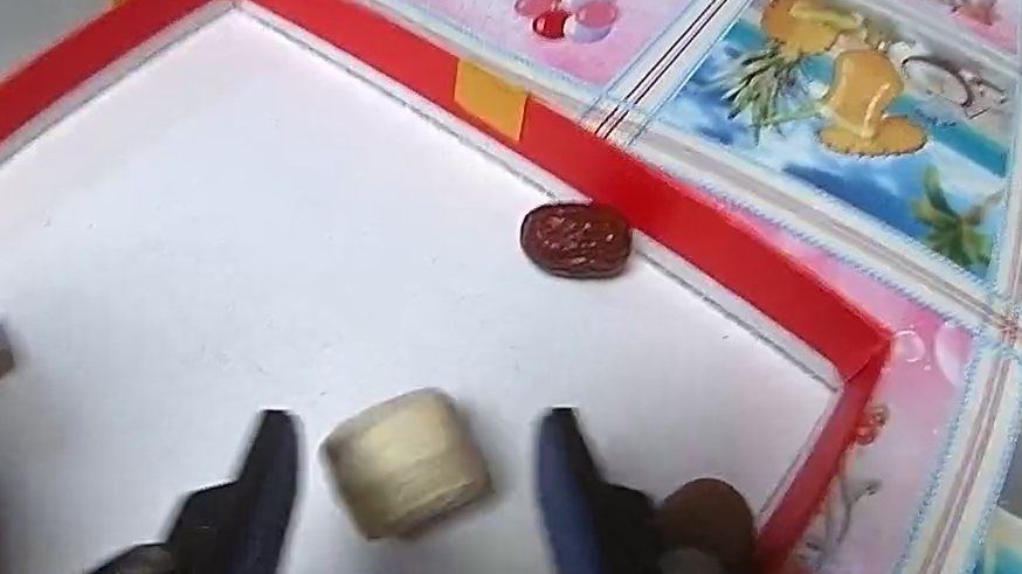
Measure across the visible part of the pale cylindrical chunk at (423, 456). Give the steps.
Physical size ≈ 2.9 cm
Opposite edges: (339, 498), (472, 432)
Size in the image = √((472 − 339)² + (498 − 432)²) = 148 px
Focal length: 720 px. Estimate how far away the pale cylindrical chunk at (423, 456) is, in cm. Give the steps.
Depth = focal length × physical size / size in the image = 720 × 2.9 / 148 = 14.1 cm
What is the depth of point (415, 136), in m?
0.218
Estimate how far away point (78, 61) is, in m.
0.236
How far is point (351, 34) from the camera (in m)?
0.230
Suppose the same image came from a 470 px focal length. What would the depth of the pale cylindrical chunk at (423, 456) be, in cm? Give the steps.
Depth = focal length × physical size / size in the image = 470 × 2.9 / 148 = 9.2 cm
